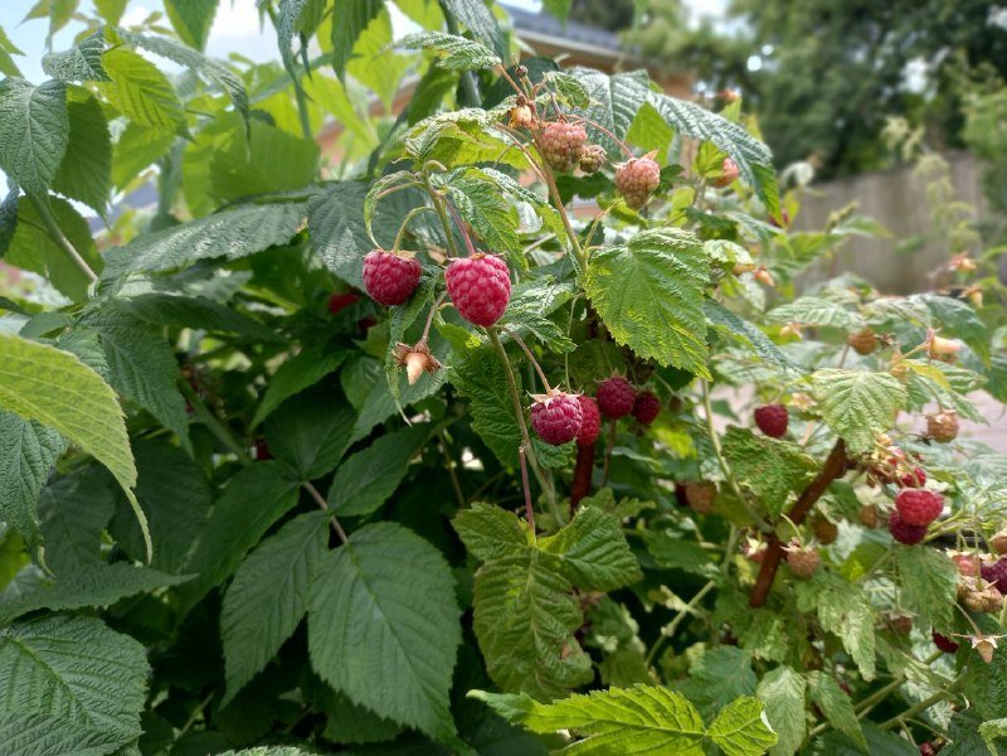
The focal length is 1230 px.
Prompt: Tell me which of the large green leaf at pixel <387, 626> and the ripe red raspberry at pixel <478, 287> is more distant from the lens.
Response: The large green leaf

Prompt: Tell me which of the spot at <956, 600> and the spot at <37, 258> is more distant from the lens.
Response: The spot at <37, 258>

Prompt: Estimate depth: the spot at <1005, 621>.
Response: Around 0.444 m

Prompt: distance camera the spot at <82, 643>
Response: Around 0.446 m

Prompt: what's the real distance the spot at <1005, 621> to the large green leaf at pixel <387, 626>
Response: Around 0.228 m

